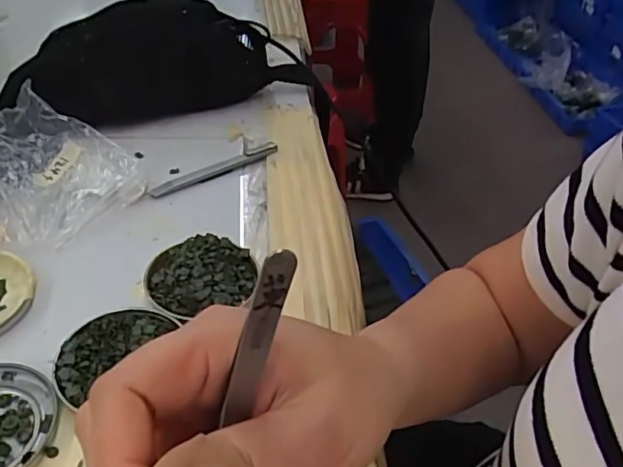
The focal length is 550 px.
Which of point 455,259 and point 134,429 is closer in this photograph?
point 134,429

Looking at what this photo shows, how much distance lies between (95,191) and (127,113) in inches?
6.11

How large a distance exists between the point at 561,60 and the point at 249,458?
271.7cm

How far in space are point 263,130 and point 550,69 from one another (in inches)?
89.67

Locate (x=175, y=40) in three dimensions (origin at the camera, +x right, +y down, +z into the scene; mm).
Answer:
(-131, -187, 526)

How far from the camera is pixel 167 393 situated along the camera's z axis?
0.159 meters

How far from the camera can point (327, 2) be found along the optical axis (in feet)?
6.211

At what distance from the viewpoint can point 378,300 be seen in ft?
3.796

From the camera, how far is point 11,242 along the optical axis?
39.6 centimetres

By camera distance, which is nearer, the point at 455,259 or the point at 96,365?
the point at 96,365

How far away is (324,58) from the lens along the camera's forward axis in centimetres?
230.0

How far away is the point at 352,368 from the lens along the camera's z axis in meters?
0.196

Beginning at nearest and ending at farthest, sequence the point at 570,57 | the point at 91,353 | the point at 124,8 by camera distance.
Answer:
the point at 91,353, the point at 124,8, the point at 570,57

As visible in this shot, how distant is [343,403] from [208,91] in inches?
18.03

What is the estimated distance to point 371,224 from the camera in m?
1.255

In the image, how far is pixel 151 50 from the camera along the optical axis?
52.1 cm

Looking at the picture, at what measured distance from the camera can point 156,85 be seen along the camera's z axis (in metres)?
0.550

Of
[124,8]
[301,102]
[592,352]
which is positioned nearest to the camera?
[592,352]

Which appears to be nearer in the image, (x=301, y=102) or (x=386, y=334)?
(x=386, y=334)

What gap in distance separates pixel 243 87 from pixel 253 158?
0.123 m

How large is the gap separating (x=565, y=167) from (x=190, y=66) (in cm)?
221.8

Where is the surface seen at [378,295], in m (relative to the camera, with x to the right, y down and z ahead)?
(0.141, 0.131, 1.166)

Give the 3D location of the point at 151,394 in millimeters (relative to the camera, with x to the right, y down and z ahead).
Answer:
(-46, 46, 157)
